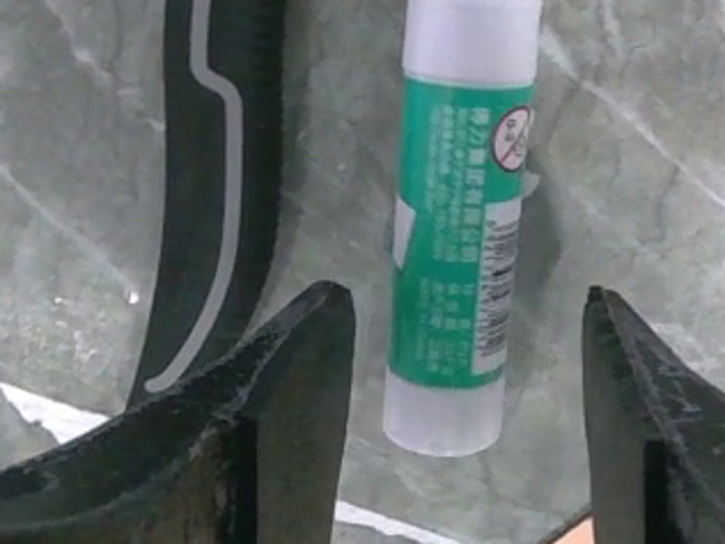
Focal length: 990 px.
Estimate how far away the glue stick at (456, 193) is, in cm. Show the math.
Real size ~ 1.8 cm
Opposite edges: (400, 189), (519, 199)
Size in the image = sqrt((519 - 400)**2 + (199 - 189)**2) = 119 px
Depth = focal length * real size / size in the image = 990 * 1.8 / 119 = 15.0 cm
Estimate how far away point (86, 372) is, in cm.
17.2
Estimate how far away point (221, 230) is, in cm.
15.5
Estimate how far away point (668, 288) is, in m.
0.17
